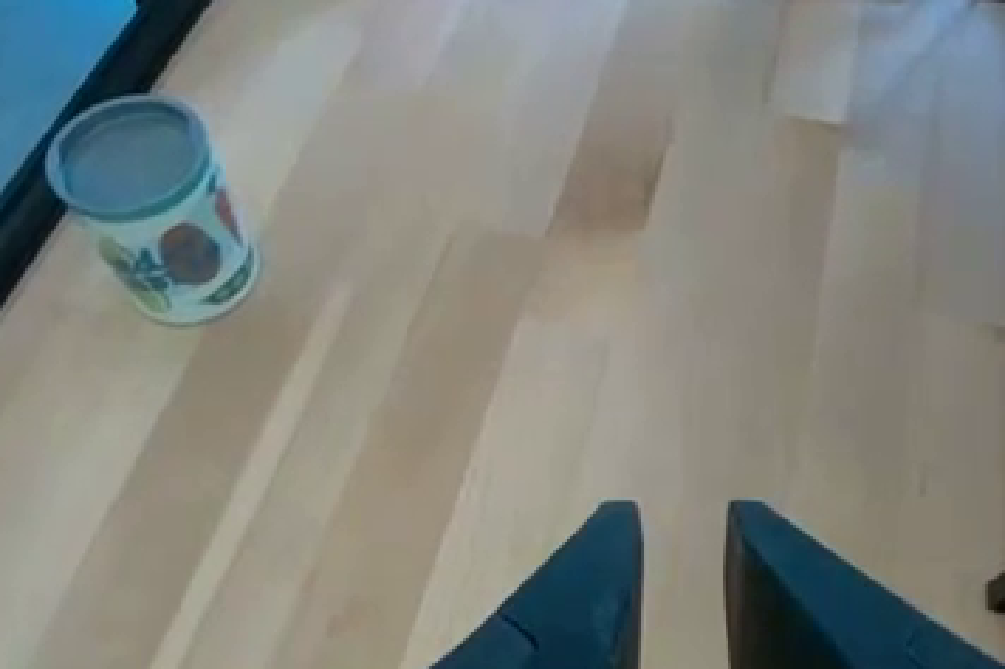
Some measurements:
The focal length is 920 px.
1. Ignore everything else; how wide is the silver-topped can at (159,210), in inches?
2.5
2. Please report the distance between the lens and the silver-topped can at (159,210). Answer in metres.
0.374
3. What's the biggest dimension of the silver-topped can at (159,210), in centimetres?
10.1
